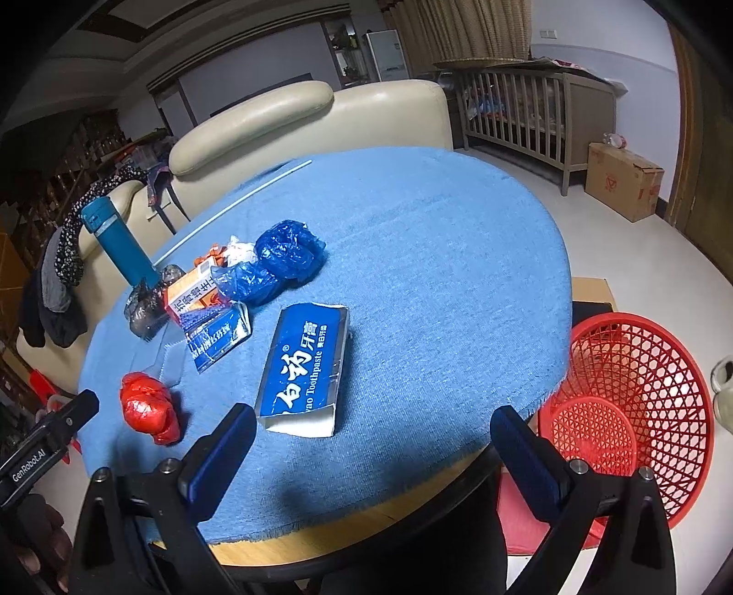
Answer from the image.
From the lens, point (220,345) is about 24.7 centimetres away.
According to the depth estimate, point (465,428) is 15.8 centimetres from the camera.
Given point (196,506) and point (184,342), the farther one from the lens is point (184,342).
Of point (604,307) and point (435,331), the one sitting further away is point (604,307).
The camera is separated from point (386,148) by 59.9 centimetres.
